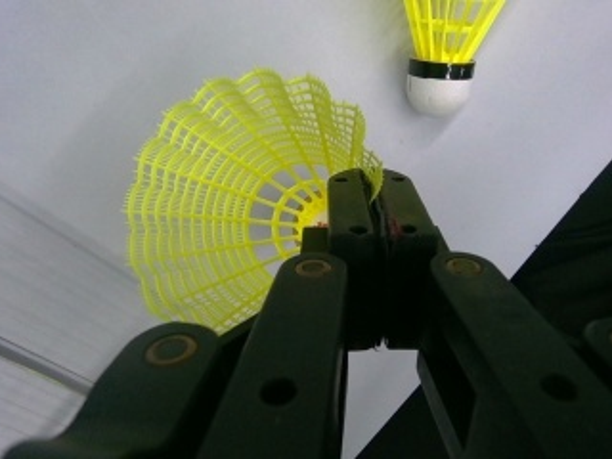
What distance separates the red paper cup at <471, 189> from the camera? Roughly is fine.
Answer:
no red paper cup visible
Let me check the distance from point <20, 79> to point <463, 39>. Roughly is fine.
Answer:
16 cm
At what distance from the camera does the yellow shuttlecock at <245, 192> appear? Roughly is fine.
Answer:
16 cm
